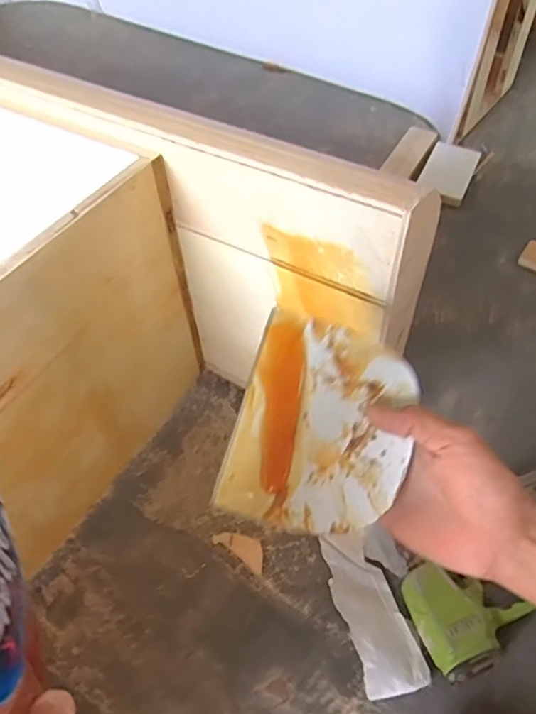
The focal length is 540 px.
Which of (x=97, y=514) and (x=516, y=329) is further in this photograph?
(x=516, y=329)

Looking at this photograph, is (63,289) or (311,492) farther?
(63,289)

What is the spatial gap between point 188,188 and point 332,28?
3.040 ft

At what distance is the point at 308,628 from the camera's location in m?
0.58

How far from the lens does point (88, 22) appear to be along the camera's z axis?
1.45 meters

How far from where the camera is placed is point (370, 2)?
3.581 ft

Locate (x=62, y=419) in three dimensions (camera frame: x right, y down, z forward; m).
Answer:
(-0.203, 0.062, 0.538)

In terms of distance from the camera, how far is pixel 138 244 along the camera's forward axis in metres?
0.53

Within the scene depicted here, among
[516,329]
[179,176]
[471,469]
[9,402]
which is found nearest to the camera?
[471,469]

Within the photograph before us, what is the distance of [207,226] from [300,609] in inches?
16.48

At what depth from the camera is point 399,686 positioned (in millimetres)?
536

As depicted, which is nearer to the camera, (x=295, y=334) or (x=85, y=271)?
(x=295, y=334)

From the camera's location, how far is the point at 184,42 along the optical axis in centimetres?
143.1

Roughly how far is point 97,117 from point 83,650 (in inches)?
21.32

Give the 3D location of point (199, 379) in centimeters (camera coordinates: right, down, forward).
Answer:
(-9.6, 3.1, 75.8)

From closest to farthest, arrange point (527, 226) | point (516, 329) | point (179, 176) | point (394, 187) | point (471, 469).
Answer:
point (471, 469) → point (394, 187) → point (179, 176) → point (516, 329) → point (527, 226)

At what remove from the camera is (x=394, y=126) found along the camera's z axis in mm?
1131

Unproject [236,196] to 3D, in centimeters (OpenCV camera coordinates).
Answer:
(-2.8, -14.4, 48.7)

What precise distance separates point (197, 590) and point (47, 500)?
0.19 metres

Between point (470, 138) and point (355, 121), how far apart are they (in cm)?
24.1

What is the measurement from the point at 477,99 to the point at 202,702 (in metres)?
1.10

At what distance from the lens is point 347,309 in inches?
20.10

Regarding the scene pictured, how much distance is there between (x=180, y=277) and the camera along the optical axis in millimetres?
617
